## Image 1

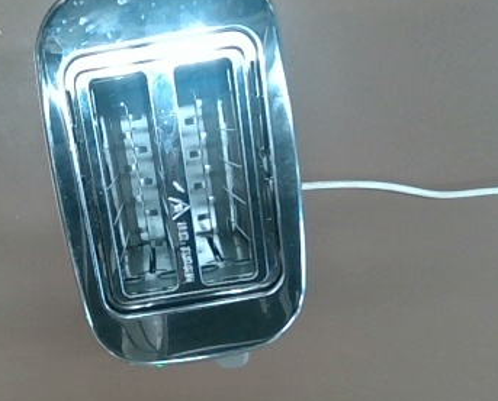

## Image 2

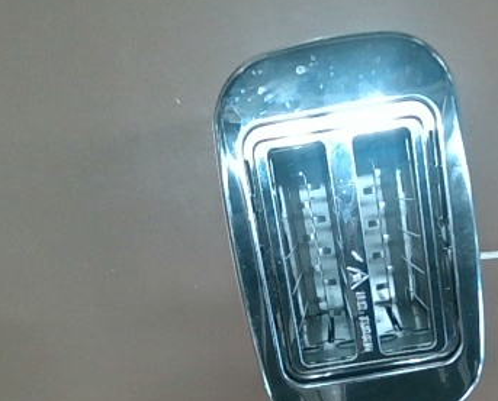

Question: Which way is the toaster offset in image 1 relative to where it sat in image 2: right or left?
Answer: Left

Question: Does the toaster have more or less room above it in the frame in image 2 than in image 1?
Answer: More

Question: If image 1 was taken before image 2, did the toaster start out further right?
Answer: No

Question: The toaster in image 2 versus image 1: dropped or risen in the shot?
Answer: Dropped

